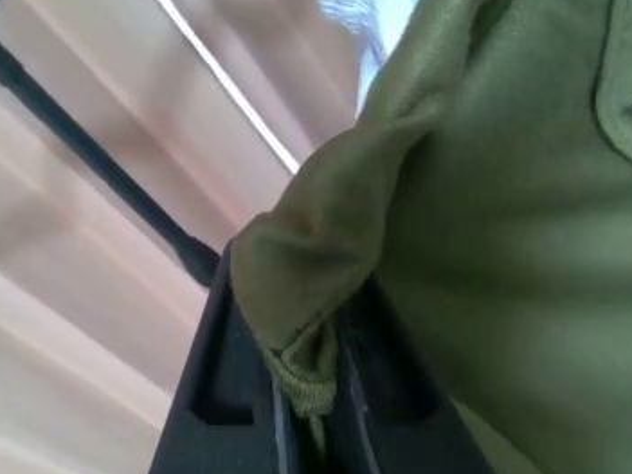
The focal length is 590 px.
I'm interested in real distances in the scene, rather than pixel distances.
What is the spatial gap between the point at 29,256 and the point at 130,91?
259mm

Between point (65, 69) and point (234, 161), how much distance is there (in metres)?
0.254

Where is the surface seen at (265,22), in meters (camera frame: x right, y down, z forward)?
(-0.063, -0.256, 0.724)

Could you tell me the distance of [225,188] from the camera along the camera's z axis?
32.12 inches

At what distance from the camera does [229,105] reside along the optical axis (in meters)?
0.754

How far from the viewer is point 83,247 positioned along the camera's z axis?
78.5 cm

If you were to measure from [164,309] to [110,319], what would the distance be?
3.49 inches

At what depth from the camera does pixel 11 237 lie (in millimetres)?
712

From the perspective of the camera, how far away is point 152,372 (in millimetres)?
948

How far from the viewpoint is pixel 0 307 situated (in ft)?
2.419

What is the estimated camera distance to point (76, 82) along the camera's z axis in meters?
0.635

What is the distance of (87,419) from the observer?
0.921m

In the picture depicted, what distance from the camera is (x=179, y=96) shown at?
71.3 centimetres

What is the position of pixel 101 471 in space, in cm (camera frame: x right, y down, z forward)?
(-38.3, 41.9, 99.8)

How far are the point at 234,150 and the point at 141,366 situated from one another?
0.393m

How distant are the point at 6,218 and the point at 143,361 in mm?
336

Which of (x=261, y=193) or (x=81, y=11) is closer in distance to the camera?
(x=81, y=11)

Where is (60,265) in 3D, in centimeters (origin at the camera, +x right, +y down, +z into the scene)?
(-34.9, 3.9, 77.3)

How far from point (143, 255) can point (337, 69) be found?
0.373 meters
